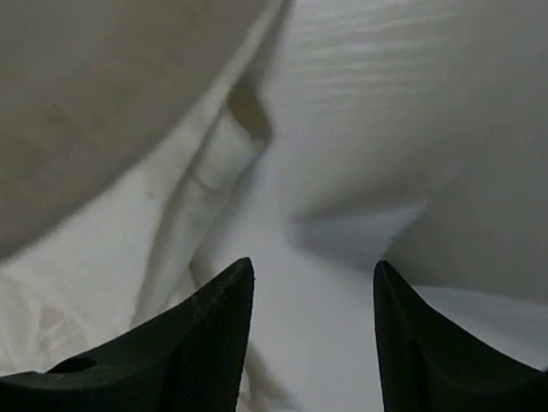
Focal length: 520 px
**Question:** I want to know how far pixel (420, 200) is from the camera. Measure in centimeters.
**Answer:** 12.5 cm.

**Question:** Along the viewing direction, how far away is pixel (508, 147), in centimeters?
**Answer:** 10.6 cm.

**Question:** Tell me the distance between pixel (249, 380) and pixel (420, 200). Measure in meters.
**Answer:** 0.132 m.

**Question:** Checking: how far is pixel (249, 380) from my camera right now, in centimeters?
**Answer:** 22.3 cm.

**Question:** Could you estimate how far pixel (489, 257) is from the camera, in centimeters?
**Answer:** 12.4 cm.

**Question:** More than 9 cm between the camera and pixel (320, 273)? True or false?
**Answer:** True.

